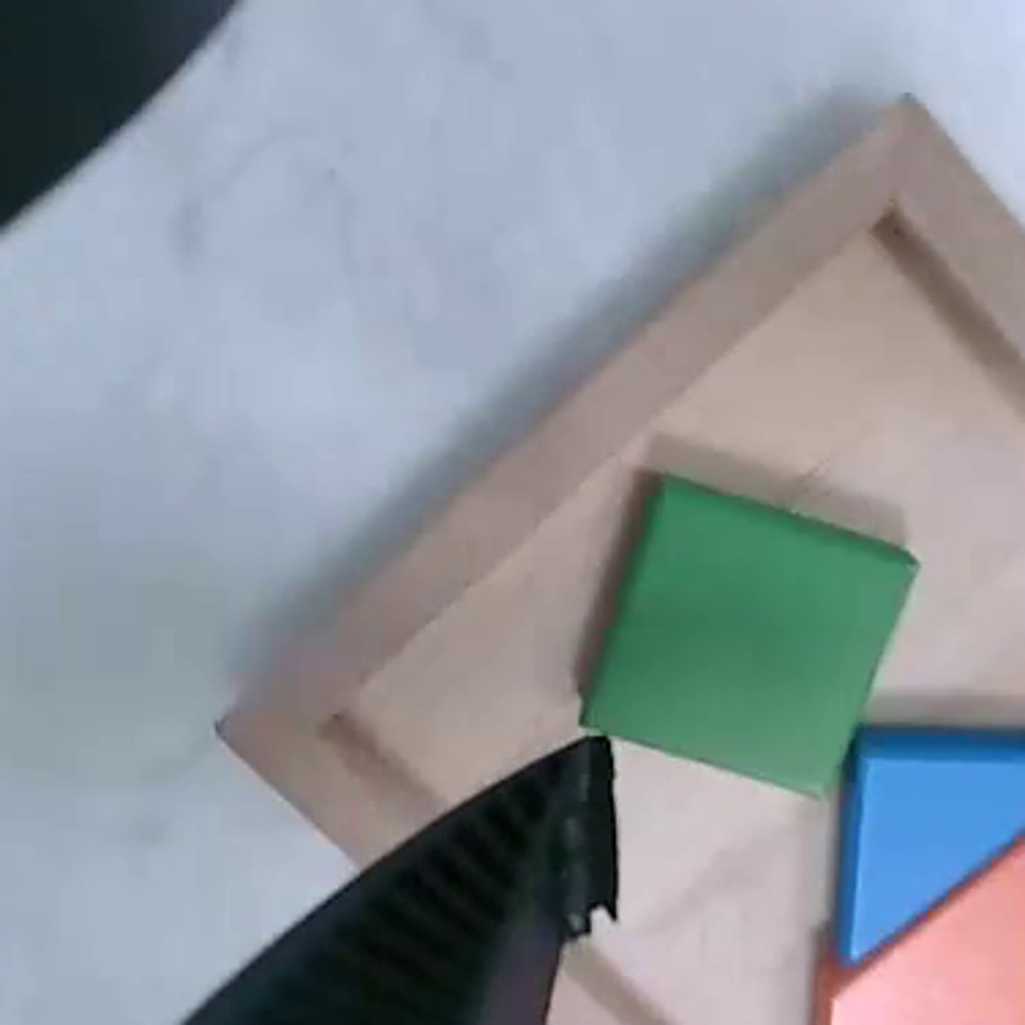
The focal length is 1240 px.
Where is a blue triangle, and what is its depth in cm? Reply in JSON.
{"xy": [941, 816], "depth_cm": 17.3}
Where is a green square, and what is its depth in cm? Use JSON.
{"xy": [748, 636], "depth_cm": 16.4}
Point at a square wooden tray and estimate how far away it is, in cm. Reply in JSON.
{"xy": [587, 462], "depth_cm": 16.5}
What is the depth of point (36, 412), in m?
0.166
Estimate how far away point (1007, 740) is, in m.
0.174
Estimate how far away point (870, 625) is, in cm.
16.5
